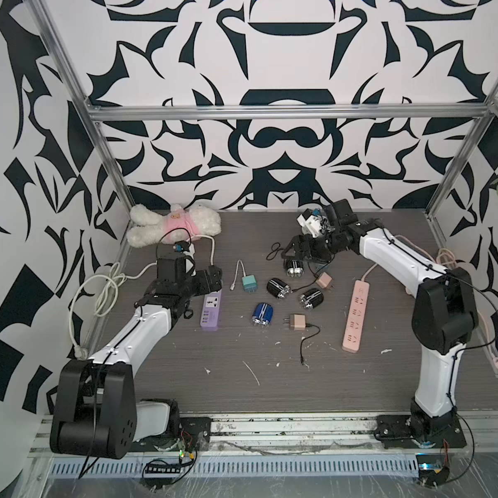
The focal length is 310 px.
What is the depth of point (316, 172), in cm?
113.5
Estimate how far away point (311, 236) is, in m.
0.83
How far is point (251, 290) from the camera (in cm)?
98.6
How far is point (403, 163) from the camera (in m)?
1.11
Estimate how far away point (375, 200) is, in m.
1.24
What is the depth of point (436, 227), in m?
1.24
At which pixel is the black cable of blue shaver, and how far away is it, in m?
(308, 324), 0.921 m
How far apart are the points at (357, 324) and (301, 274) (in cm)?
23.0
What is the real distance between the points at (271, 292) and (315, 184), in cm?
45.3
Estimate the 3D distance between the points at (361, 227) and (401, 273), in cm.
14.2
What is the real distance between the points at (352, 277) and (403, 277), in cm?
44.0
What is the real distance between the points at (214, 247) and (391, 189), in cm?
69.7
